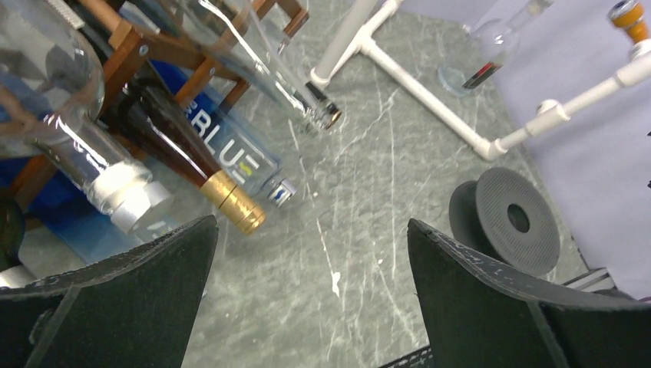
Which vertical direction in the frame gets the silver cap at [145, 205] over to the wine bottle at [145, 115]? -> up
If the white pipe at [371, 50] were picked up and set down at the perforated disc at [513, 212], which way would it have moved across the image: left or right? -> right
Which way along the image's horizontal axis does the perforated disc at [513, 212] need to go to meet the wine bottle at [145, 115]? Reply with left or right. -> left
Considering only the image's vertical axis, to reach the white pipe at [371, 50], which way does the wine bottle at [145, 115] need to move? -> up
